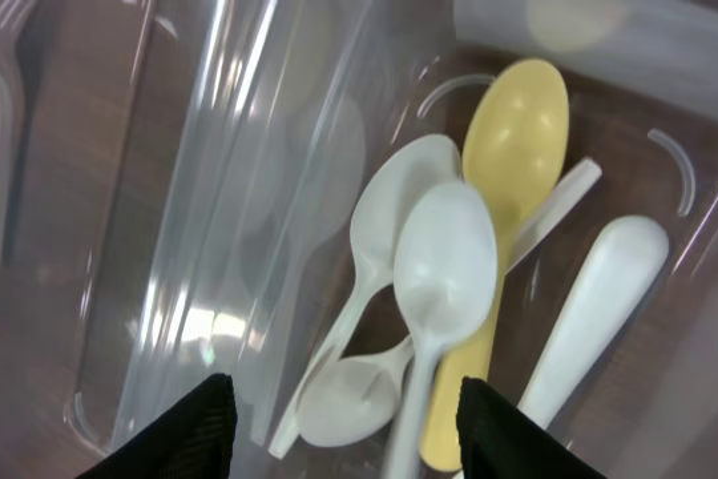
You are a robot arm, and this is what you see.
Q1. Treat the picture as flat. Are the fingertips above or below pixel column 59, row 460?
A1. above

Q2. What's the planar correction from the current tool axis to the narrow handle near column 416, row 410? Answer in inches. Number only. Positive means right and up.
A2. +1.0, -2.2

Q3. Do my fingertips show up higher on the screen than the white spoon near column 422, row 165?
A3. no

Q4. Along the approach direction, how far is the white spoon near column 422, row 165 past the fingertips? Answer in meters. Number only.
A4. 0.092

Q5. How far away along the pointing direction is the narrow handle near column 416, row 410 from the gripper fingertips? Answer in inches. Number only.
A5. 1.9

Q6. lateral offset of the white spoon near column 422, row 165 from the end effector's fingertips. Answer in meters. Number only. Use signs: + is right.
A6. +0.029

